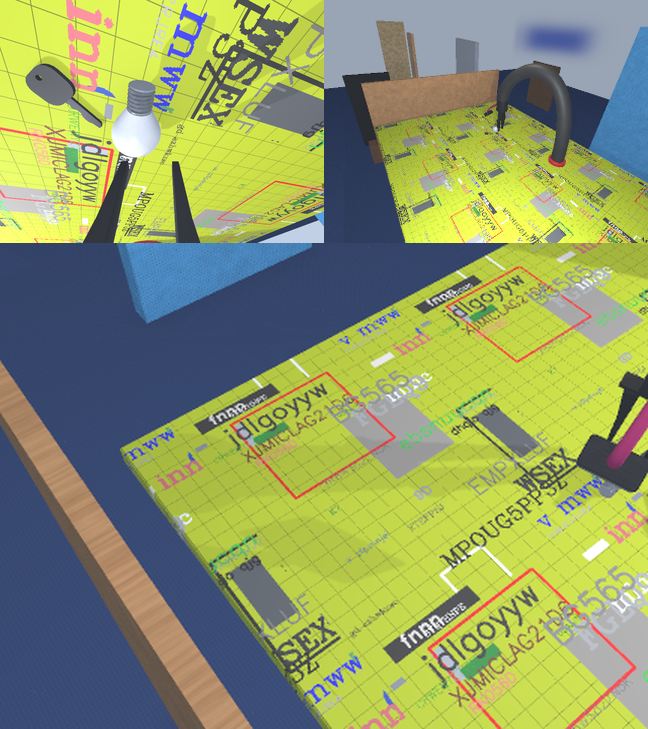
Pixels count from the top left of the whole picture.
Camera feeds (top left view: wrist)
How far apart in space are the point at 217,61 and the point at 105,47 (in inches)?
2.87

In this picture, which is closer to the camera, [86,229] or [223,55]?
[223,55]

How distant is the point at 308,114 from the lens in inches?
4.76

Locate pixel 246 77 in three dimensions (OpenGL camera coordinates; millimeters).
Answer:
(62, 32, -99)

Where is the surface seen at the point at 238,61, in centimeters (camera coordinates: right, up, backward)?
(5.2, 4.1, -9.2)

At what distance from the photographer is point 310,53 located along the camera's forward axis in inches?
3.57

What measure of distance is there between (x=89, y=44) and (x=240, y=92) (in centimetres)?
11.2

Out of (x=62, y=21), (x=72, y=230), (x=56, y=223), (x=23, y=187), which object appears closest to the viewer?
(x=62, y=21)

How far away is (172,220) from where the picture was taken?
26.8 cm

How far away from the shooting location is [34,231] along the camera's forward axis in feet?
0.922

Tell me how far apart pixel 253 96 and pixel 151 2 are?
0.317 feet

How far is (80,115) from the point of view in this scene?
4.51 inches

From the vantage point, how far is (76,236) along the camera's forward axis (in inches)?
12.15

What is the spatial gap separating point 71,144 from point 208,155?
0.471 feet

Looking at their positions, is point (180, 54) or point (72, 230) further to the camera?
point (72, 230)

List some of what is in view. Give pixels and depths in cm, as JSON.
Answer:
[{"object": "key", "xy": [56, 90], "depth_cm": 9.7}, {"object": "bulb", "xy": [137, 122], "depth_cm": 8.5}]

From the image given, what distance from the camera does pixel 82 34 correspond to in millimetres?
81

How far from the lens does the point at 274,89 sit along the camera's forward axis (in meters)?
0.105
